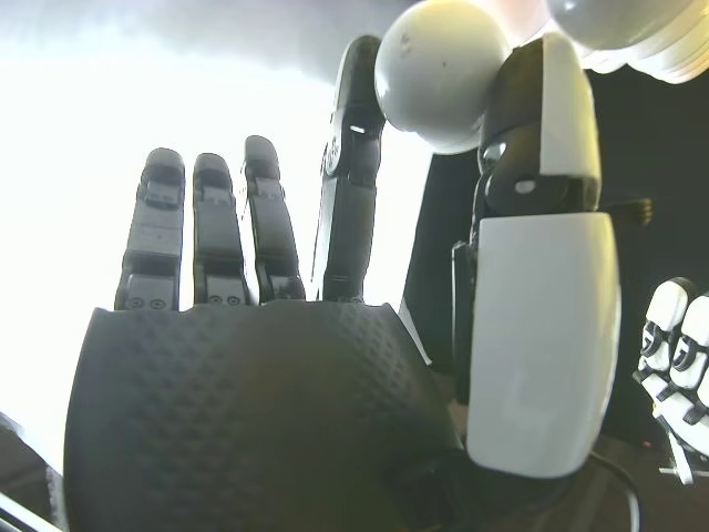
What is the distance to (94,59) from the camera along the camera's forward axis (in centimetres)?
26.2
